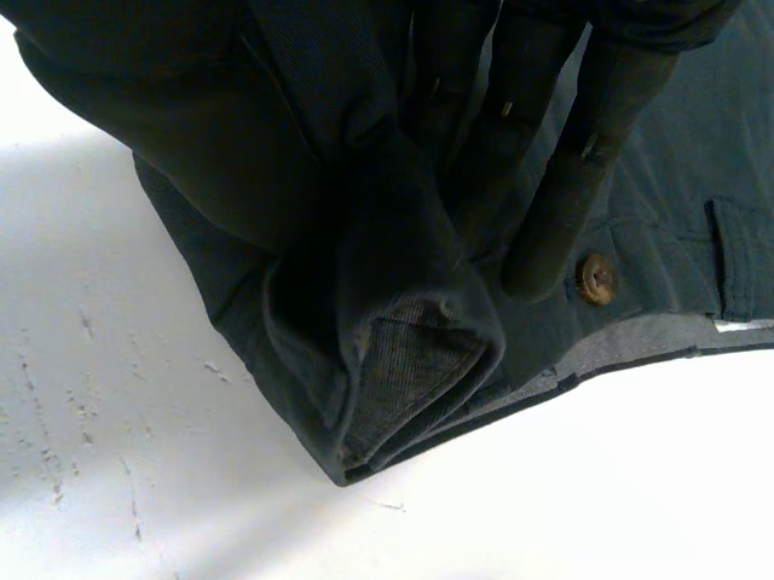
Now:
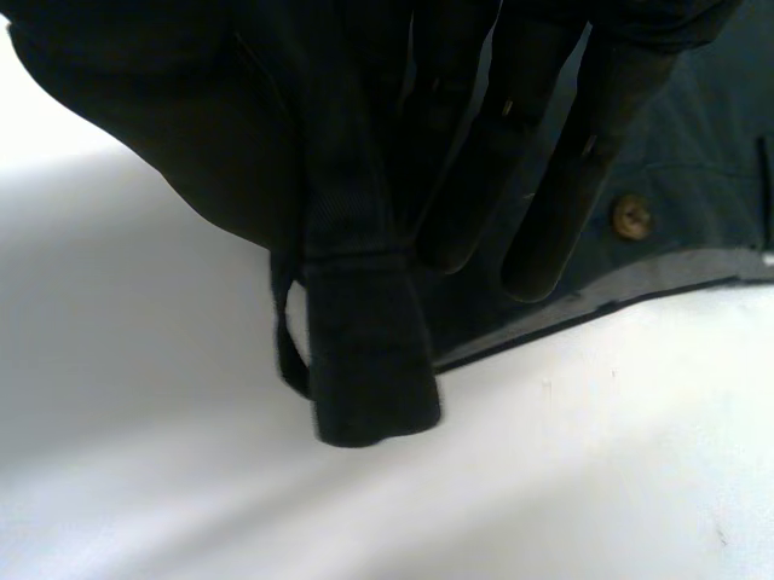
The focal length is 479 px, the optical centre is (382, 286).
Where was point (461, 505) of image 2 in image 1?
out of view
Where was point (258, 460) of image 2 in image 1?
out of view
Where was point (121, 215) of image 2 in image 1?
out of view
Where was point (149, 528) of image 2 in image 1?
out of view
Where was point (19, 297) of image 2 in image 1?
out of view
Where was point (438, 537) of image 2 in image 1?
out of view
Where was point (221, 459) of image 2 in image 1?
out of view
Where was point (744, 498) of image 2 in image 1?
out of view
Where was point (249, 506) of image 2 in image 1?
out of view
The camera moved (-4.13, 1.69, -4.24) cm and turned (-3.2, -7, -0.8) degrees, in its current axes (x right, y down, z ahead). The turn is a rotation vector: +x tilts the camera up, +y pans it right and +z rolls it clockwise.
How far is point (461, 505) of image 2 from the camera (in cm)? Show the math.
Match in image 1: out of view, so can't triangulate
Depth by eye ≈ 16.7 cm
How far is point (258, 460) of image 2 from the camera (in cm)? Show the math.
Match in image 1: out of view, so can't triangulate
Depth by eye ≈ 15.7 cm
